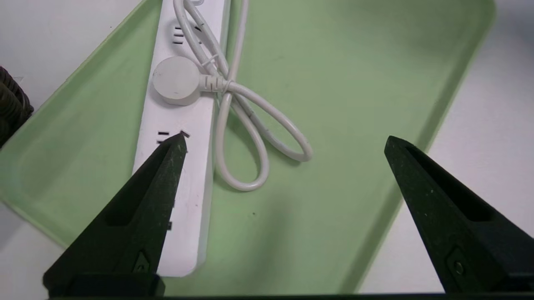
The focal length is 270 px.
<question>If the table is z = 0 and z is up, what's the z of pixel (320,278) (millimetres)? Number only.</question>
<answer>0</answer>
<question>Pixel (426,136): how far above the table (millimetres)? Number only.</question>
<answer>0</answer>
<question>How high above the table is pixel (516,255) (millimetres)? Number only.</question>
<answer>139</answer>
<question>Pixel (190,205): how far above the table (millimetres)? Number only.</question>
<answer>32</answer>
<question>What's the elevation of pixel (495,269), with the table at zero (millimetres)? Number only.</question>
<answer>140</answer>
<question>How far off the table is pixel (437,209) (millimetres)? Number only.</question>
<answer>121</answer>
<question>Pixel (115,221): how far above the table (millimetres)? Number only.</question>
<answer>127</answer>
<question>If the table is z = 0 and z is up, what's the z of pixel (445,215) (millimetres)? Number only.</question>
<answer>124</answer>
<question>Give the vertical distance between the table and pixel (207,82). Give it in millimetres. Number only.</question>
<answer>45</answer>
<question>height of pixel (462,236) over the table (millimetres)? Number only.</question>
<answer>130</answer>
